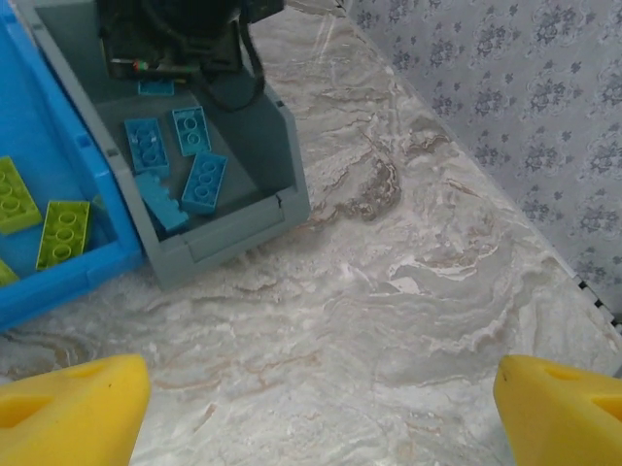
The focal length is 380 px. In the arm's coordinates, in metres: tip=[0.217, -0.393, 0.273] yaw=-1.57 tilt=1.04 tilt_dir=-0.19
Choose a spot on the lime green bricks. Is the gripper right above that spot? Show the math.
Lime green bricks: at (60, 233)
Spot straight below the gripper: (221, 443)
Error right in the picture ≈ -0.155 m
Error up in the picture ≈ 0.148 m
Picture right, in the arm's axes = (cos(yaw), sin(yaw)) = (cos(-1.57), sin(-1.57)) = (0.001, -1.000)
Picture up, in the arm's axes = (-sin(yaw), cos(yaw)) = (1.000, 0.001)
Move = error right × picture right + error up × picture up = -0.155 × (0.001, -1.000) + 0.148 × (1.000, 0.001) = (0.148, 0.155) m
New position = tip + move = (0.217, -0.393) + (0.148, 0.155) = (0.365, -0.238) m
Distance to move = √(0.148² + 0.155²) = 0.214 m
Lined up (within 0.02 m)? 0.214 ≥ 0.02, so no
